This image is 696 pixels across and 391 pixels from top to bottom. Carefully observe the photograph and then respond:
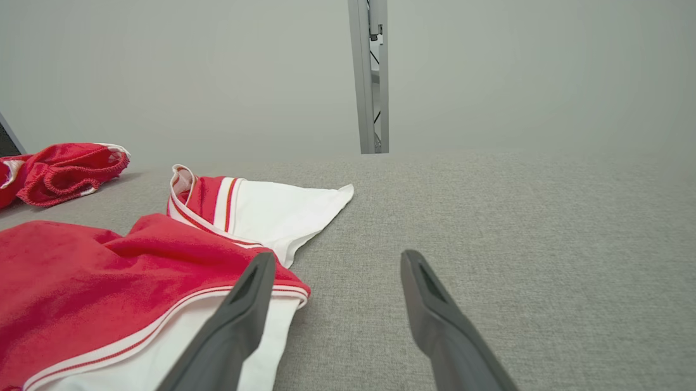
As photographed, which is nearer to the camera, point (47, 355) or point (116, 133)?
point (47, 355)

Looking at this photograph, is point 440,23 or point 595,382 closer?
point 595,382

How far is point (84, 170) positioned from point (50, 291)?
311 millimetres

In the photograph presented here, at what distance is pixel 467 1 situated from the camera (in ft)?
1.973

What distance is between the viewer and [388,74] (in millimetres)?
677

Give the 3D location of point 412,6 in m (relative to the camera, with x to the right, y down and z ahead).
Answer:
(0.118, -0.347, 0.617)

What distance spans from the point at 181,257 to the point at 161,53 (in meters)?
0.673

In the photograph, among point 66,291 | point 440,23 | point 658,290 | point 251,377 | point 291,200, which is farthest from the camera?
point 440,23

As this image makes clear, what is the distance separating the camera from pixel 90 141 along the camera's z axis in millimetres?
810

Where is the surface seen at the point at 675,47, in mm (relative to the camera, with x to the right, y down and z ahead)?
(590, -267, 583)

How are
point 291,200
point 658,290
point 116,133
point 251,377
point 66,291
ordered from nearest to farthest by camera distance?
point 251,377
point 66,291
point 658,290
point 291,200
point 116,133

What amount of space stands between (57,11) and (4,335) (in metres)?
0.836

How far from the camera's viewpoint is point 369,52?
0.663m

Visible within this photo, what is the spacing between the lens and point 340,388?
15.2 cm

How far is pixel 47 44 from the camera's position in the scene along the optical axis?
70.6 centimetres

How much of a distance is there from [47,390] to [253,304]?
14.8 cm

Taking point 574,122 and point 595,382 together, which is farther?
point 574,122

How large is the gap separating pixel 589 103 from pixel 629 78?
74mm

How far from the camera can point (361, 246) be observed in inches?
9.68

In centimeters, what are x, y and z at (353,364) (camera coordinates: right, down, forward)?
(0.3, 9.3, 16.2)

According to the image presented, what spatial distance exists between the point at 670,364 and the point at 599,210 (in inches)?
5.87

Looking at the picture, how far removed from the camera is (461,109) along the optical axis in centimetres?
68.9

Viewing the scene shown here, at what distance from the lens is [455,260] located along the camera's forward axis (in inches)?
8.85
